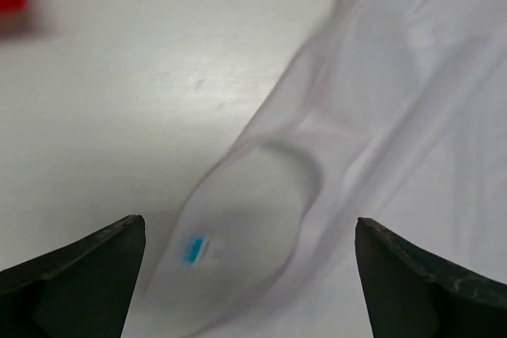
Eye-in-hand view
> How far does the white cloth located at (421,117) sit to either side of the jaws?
Close to 11.8 centimeters right.
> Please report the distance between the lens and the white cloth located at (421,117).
About 26.8 centimeters from the camera.
